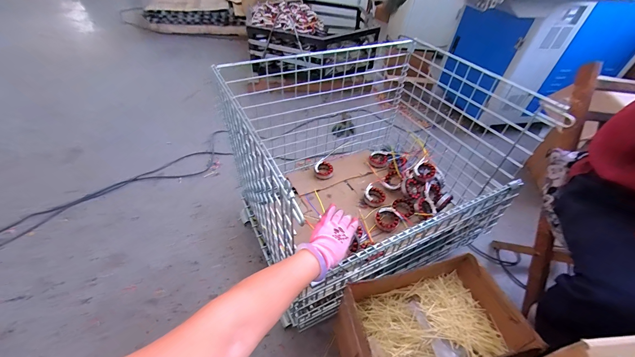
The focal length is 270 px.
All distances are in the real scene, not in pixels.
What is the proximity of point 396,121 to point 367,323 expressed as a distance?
35.51 inches

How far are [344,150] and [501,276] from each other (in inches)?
31.76

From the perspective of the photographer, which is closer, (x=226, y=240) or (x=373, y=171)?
(x=226, y=240)

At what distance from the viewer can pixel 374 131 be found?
129.2 centimetres

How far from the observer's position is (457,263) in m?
0.760

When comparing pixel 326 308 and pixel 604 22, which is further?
pixel 604 22

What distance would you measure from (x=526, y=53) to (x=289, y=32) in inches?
50.85

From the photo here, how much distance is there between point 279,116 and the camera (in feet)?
3.328

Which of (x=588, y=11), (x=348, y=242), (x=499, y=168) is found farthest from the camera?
(x=588, y=11)

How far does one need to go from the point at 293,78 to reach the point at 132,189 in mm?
942

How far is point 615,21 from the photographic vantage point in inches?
49.42

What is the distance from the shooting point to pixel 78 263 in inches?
38.96

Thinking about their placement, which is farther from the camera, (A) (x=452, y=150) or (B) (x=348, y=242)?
(A) (x=452, y=150)

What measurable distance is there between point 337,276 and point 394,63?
0.854m

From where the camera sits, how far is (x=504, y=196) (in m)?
0.853

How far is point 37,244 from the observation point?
104.5 centimetres

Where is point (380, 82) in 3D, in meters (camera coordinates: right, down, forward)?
(0.261, -0.396, 1.120)

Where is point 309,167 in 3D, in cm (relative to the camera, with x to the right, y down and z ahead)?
(-3.6, -4.8, 122.9)

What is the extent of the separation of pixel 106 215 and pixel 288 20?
5.108 feet

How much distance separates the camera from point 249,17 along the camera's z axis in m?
1.990

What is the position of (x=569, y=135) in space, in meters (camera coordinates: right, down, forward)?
(0.737, -0.126, 0.793)

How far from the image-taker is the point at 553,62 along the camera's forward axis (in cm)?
136.6

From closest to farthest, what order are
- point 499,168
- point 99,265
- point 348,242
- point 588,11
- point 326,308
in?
point 348,242 → point 326,308 → point 499,168 → point 99,265 → point 588,11
